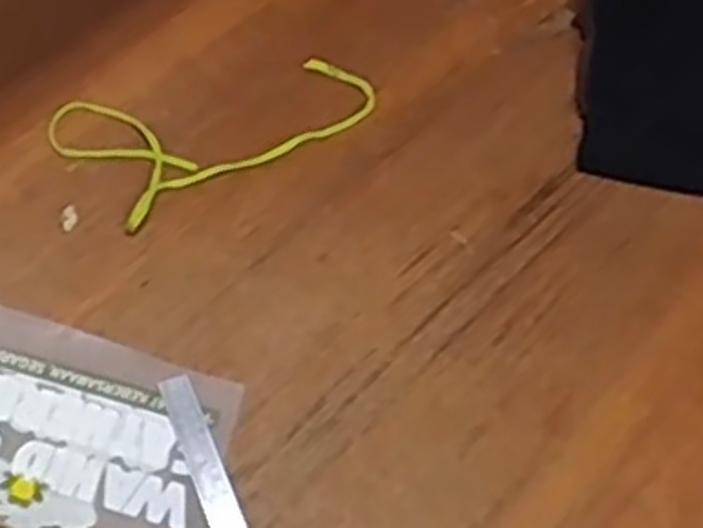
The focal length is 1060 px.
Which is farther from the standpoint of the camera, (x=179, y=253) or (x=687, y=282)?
(x=687, y=282)

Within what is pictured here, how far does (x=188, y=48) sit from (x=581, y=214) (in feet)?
1.27

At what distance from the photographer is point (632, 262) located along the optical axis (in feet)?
3.17

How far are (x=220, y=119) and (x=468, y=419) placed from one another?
1.134 ft

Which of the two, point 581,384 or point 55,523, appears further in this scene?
point 581,384

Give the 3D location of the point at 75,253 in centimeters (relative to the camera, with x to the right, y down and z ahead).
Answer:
(-23.0, -0.9, 86.6)

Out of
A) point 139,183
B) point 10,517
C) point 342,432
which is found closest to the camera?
point 10,517

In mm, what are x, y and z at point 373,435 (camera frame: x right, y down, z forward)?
(15, 131, 827)

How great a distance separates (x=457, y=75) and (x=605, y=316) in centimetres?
28.3

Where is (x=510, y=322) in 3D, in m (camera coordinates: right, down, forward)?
(0.129, 0.048, 0.912)

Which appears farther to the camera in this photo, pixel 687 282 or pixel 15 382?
pixel 687 282

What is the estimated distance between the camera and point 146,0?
1.04 meters

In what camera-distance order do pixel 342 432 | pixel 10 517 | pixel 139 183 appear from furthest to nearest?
1. pixel 139 183
2. pixel 342 432
3. pixel 10 517

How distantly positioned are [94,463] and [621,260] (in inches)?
19.13

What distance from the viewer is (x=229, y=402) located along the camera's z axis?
32.24 inches

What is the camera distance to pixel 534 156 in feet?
3.28

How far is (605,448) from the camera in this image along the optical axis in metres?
0.87

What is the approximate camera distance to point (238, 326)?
85.4 cm

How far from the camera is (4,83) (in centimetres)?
95.8

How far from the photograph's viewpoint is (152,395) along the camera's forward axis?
0.81 metres

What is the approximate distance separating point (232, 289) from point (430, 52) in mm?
356

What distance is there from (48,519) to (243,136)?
1.284 feet

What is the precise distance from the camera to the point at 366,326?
2.888 feet
